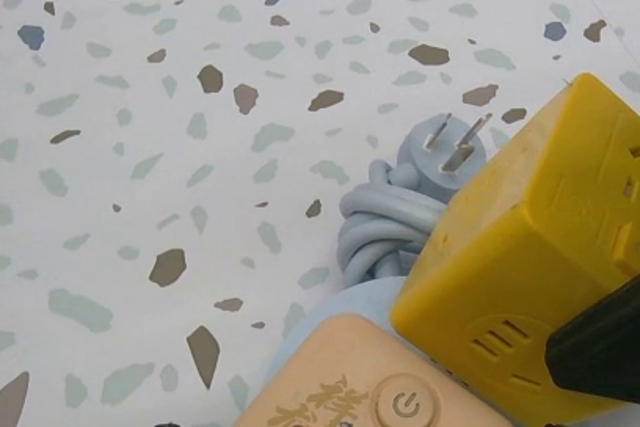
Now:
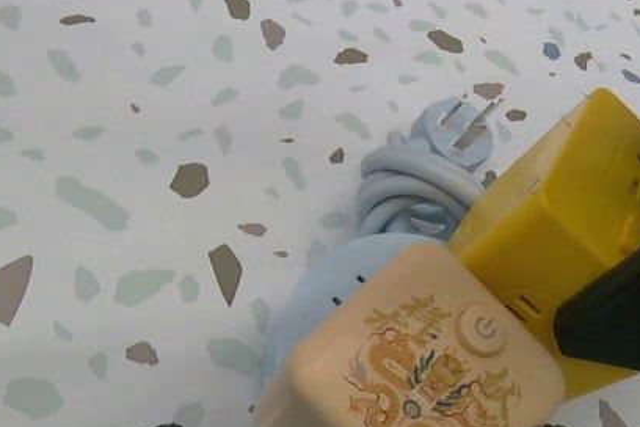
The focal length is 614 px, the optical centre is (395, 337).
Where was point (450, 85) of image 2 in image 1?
[436, 101]
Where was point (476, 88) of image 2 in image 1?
[465, 97]
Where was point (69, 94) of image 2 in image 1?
[58, 209]
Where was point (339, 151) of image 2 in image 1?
[316, 203]
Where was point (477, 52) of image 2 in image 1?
[466, 57]
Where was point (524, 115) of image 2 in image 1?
[524, 112]
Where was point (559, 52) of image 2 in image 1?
[564, 30]
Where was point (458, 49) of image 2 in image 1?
[444, 59]
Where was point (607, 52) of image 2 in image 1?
[626, 13]
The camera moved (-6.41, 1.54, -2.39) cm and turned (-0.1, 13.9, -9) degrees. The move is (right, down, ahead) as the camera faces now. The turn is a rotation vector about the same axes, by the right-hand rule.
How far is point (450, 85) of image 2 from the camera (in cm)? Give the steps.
Same point in image 1: (436, 101)
Lens distortion: small
Without the rotation = (436, 101) rotated by (0.1, -13.9, 9) degrees = (324, 96)
Disparity in x = 324 - 450 = -126 px
Pixels from centre = 324 - 395 = -71 px
Depth = (focal length * move right - pixels from centre * move ahead) / disparity = (614 * (-6.41) - (-71) * (-2.39)) / (-126) = (-3935.74 - 169.69) / (-126) = -4105.43 / (-126) = 32.6 cm
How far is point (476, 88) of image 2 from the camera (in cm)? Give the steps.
Same point in image 1: (465, 97)
Lens distortion: small
Without the rotation = (465, 97) rotated by (0.1, -13.9, 9) degrees = (353, 99)
Disparity in x = 353 - 476 = -123 px
Pixels from centre = 353 - 395 = -42 px
Depth = (focal length * move right - pixels from centre * move ahead) / disparity = (614 * (-6.41) - (-42) * (-2.39)) / (-123) = (-3935.74 - 100.38) / (-123) = -4036.12 / (-123) = 32.8 cm
